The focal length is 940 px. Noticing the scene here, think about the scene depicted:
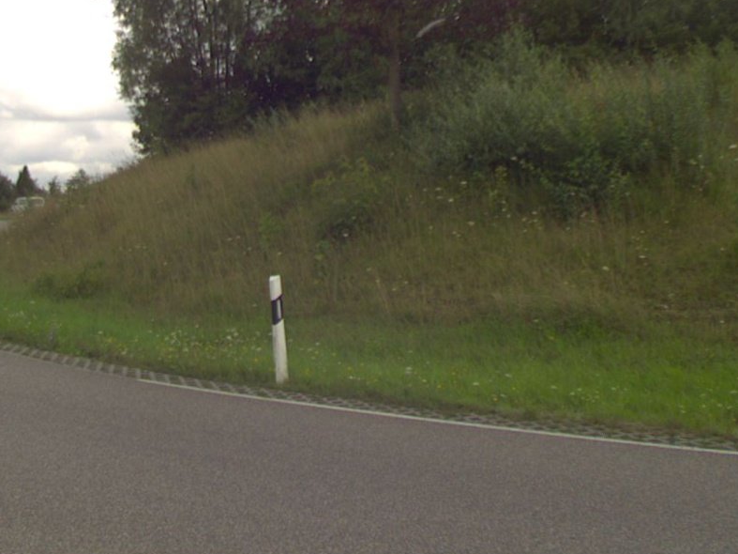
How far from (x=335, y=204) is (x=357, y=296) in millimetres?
2291

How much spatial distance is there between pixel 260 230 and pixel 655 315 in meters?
6.44

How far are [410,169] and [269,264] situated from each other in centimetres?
333

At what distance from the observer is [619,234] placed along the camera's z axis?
13602mm

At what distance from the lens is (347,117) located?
22366 millimetres

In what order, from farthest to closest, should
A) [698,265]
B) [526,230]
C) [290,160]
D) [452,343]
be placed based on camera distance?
1. [290,160]
2. [526,230]
3. [698,265]
4. [452,343]

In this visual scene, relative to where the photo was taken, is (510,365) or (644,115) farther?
(644,115)

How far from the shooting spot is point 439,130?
16.4 metres

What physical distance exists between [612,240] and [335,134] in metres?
8.74

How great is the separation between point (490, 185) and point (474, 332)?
3.63 metres

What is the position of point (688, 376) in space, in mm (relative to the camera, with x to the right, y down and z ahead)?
(3137, 944, 10420)

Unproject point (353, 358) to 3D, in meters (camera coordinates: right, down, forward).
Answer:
(-0.22, 0.93, 11.35)

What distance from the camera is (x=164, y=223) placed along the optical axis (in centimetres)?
1815

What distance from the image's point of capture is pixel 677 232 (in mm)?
13675

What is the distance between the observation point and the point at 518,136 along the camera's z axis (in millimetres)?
15622

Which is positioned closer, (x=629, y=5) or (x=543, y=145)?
(x=543, y=145)

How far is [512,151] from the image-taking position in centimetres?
1546

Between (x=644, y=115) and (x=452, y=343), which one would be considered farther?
(x=644, y=115)

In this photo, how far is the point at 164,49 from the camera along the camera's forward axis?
26624 millimetres

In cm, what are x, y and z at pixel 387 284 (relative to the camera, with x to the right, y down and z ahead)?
(23, 10, 1368)

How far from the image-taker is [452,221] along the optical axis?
14.7 meters

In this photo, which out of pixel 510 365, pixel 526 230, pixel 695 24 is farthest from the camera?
pixel 695 24

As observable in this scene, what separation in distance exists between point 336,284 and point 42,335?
431 cm
